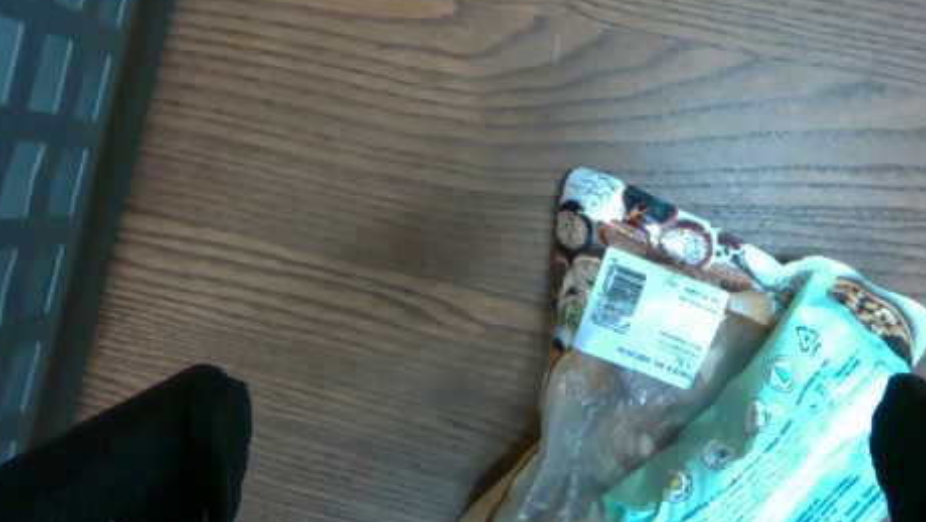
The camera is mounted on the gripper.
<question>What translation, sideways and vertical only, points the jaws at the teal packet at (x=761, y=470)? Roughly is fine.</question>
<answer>0.07 meters to the right; 0.12 meters down.</answer>
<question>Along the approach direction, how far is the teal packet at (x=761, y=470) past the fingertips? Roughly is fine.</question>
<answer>Roughly 0.08 meters.</answer>
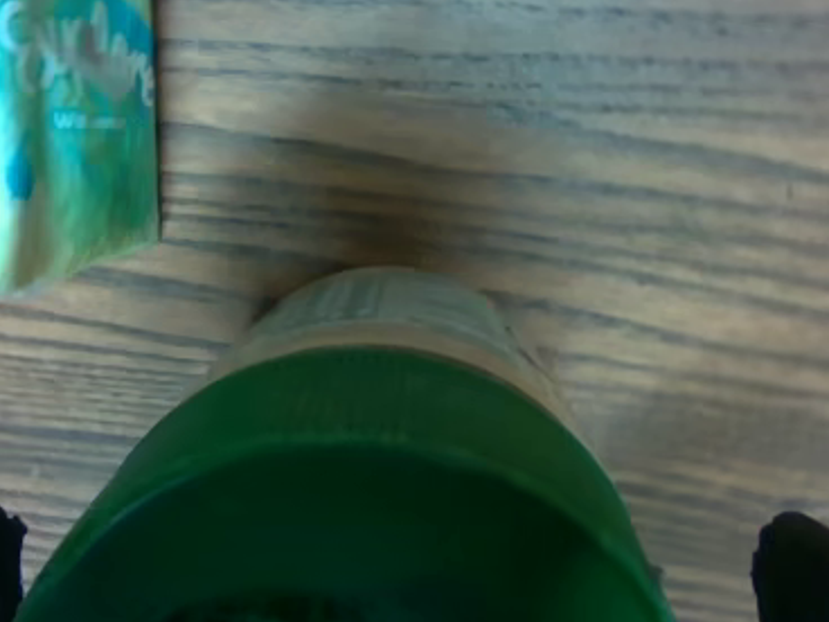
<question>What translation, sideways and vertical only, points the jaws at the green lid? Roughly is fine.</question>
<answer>0.00 meters to the left; 0.03 meters up.</answer>
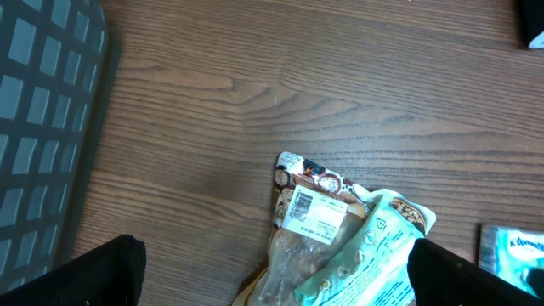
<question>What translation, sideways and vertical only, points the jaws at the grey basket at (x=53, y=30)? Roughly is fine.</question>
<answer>0.15 meters to the left; 0.07 meters up.</answer>
